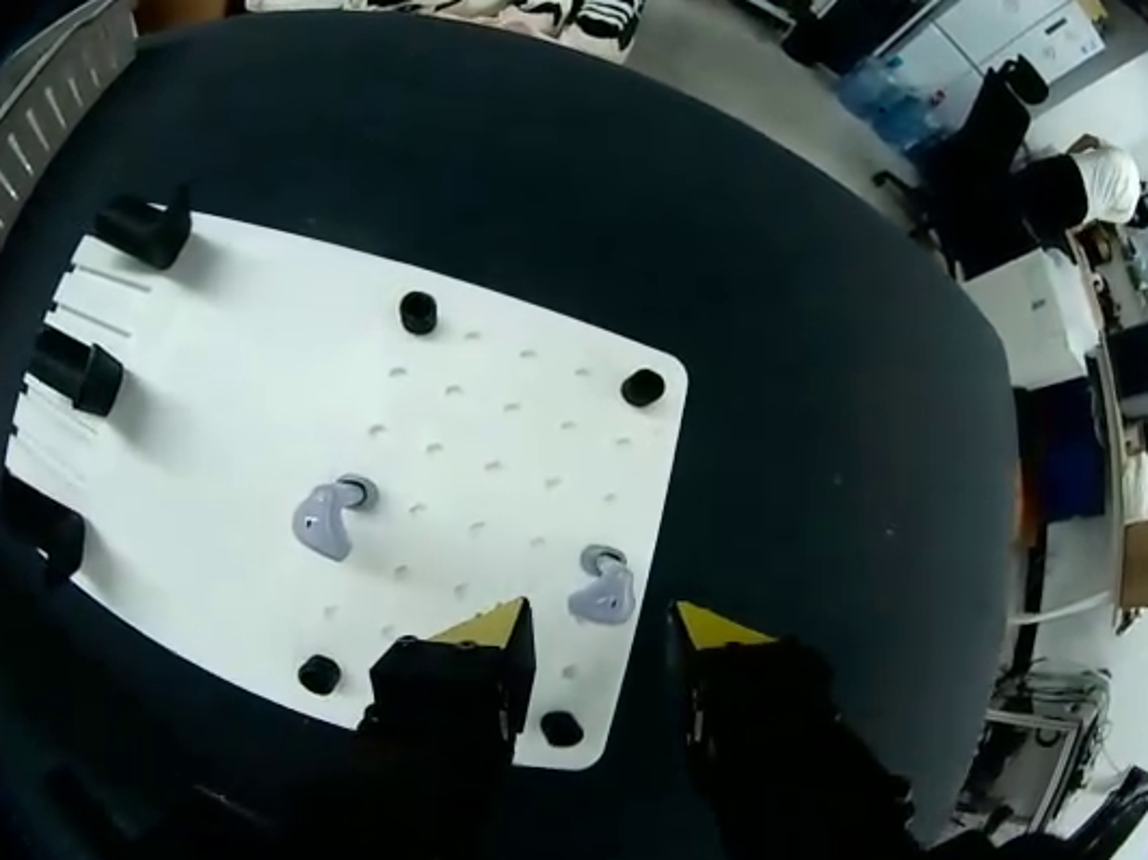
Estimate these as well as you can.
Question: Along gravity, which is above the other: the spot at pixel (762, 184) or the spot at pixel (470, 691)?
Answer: the spot at pixel (470, 691)

